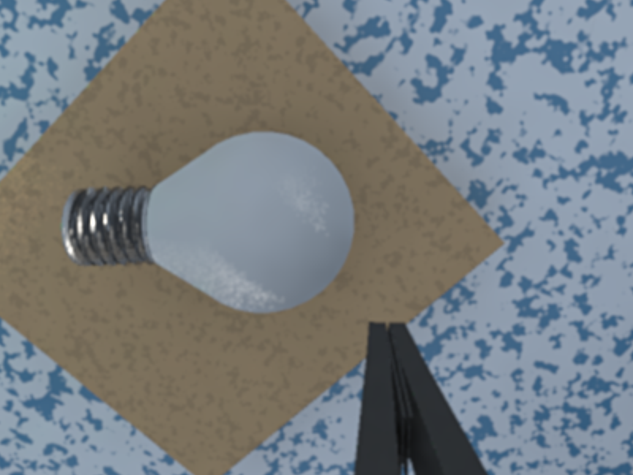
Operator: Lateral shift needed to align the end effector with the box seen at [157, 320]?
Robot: Left 8.6 centimeters.
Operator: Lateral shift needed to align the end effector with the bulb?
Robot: Left 4.3 centimeters.
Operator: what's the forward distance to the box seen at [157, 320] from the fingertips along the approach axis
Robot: 5.2 centimeters.
